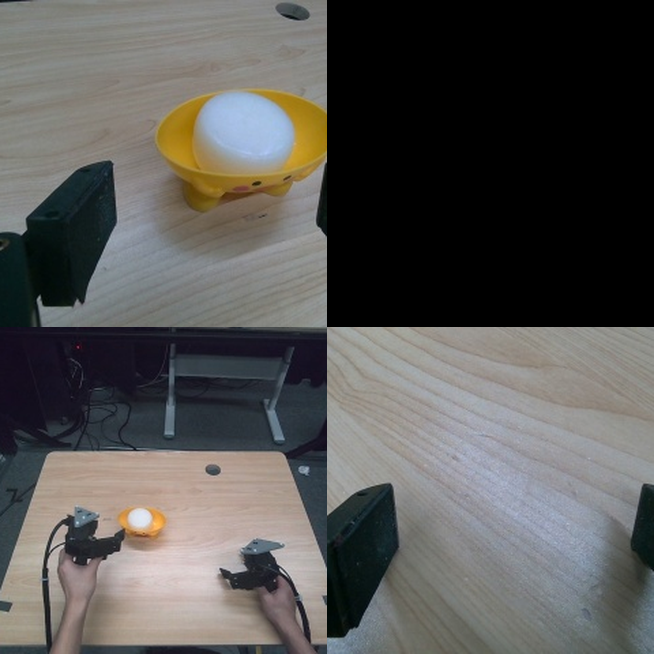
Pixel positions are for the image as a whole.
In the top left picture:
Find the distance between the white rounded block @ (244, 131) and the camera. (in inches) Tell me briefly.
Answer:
Roughly 7.2 inches.
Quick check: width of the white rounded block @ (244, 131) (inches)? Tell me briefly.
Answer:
Somewhere near 2.5 inches.
